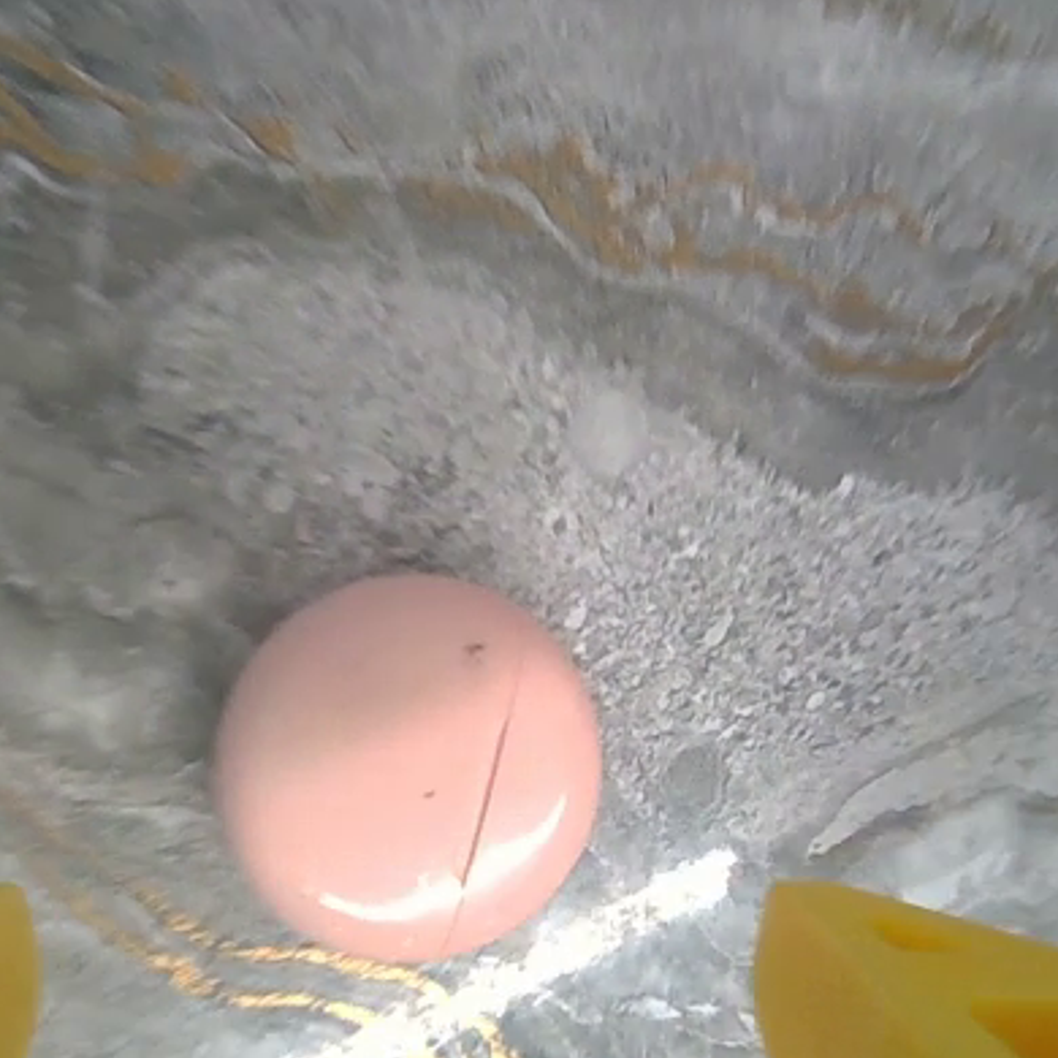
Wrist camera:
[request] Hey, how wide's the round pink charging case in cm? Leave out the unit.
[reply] 4.8
